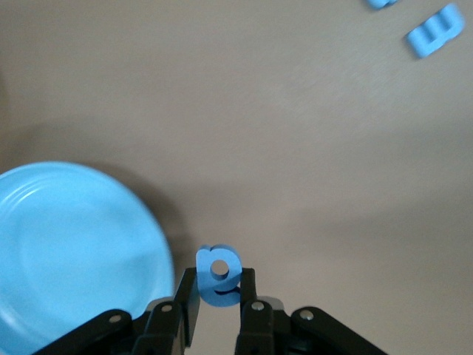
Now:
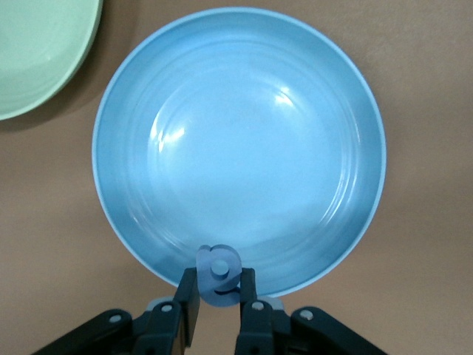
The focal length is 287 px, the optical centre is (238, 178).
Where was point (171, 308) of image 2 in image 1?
on the gripper
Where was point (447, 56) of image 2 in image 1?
[227, 206]
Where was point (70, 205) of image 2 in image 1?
out of view
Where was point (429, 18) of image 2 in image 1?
[213, 178]
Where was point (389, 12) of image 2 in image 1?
[185, 169]
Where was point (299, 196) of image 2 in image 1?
[113, 298]
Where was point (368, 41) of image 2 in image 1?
[170, 187]
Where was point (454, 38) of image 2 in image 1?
[231, 194]
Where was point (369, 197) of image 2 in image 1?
hidden
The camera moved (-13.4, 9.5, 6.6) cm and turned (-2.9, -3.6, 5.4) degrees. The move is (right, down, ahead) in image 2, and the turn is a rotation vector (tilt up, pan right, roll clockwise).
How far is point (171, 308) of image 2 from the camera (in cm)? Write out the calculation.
Same point in image 1: it moves with the camera, so can't triangulate
Estimated depth: about 11.6 cm
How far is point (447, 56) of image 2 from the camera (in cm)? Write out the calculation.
Same point in image 1: (227, 206)
Lens distortion: small
With the camera's turn undone = (227, 206) rotated by (2.9, 3.6, -5.4) degrees = (247, 191)
Shift in x = 247 - 447 = -200 px
Pixels from centre = 247 - 238 = 9 px
Depth = (focal length * move right - pixels from centre * move ahead) / shift = (287 * (-13.4) - 9 * 6.6) / (-200) = (-3845.8 - 59.4) / (-200) = -3905.2 / (-200) = 19.5 cm
